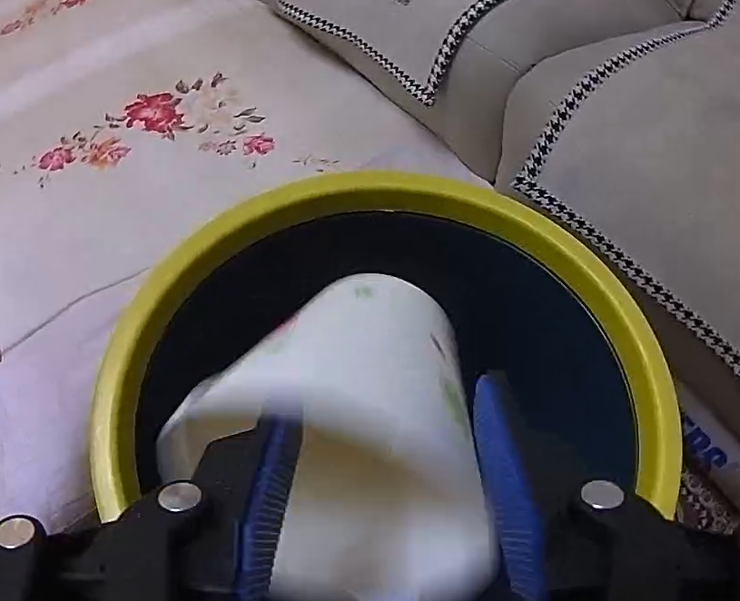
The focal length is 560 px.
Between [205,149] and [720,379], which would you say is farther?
[205,149]

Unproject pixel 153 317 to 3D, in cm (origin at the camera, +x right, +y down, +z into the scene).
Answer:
(-9.0, 0.8, 22.1)

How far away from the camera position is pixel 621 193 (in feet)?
2.05

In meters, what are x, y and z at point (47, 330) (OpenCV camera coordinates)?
(-0.492, 0.055, 0.751)

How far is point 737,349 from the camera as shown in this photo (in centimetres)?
56.1

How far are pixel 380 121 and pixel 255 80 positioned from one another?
28.5cm

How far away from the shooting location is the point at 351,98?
101.6 centimetres

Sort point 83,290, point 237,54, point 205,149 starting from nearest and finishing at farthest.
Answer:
point 83,290, point 205,149, point 237,54

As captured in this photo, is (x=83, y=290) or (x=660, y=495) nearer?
(x=660, y=495)

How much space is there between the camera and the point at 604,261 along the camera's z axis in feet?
2.23

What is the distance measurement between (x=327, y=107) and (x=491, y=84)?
0.36m

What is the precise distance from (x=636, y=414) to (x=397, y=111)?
87.8cm

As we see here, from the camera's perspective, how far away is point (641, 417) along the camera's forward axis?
0.21m

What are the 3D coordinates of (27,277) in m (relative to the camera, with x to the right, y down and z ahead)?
(-0.564, -0.028, 0.795)

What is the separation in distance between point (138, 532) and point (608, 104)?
709 millimetres

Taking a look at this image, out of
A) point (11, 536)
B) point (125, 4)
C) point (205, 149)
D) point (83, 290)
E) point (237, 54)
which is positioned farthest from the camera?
point (125, 4)

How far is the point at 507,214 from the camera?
25.3 centimetres

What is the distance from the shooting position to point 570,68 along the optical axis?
681 mm

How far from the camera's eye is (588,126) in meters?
0.64

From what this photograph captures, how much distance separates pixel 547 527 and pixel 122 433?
0.17 m

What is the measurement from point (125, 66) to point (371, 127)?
1.963 ft

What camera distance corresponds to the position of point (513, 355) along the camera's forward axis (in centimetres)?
29.1

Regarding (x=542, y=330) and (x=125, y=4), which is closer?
(x=542, y=330)
